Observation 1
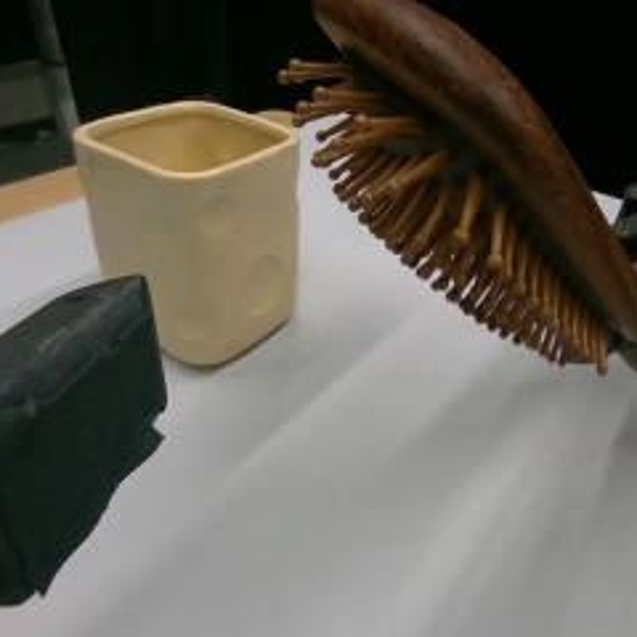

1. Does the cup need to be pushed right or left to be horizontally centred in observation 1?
Right.
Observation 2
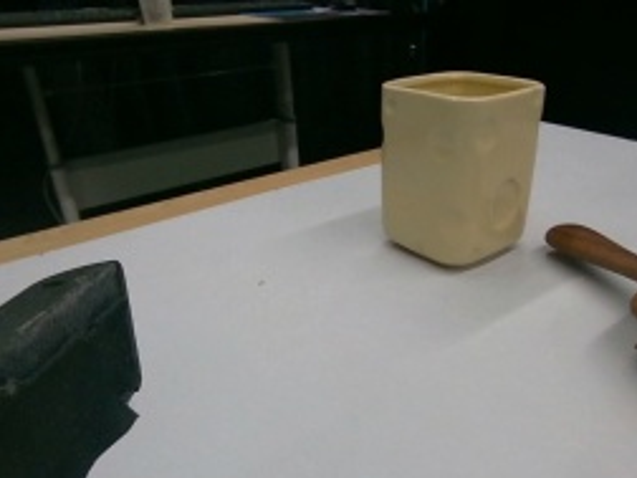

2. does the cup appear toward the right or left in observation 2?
Right.
